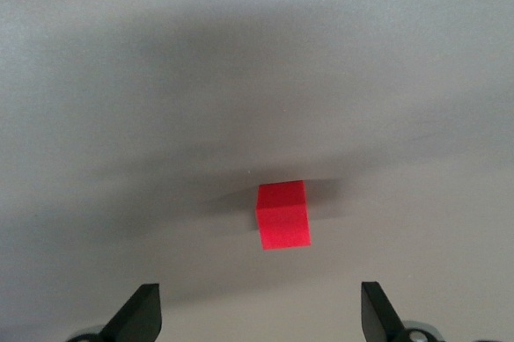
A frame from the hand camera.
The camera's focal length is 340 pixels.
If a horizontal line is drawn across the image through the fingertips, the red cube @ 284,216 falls above it.
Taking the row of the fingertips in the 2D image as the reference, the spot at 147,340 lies below it.
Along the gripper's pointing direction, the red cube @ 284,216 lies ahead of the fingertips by 0.073 m.
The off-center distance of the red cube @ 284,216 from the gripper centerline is 0.012 m to the right.
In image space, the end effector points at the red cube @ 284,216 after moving up.
